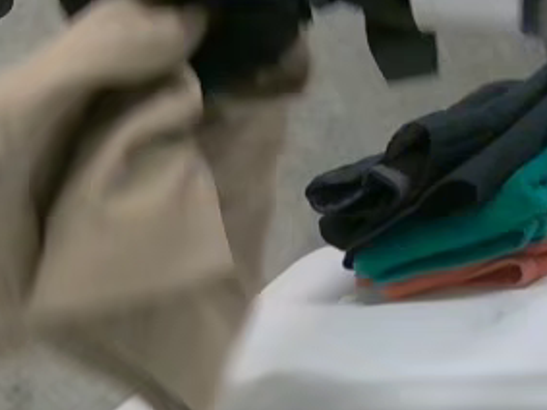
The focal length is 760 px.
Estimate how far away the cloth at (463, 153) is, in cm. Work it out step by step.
Actual size ≈ 7.9 cm
Opposite edges: (443, 111), (486, 199)
Size in the image = √((486 − 443)² + (199 − 111)²) = 98 px
Distance = focal length × actual size / size in the image = 760 × 7.9 / 98 = 61.3 cm
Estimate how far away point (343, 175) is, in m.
0.693
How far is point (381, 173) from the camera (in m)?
0.626
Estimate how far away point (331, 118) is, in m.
1.110
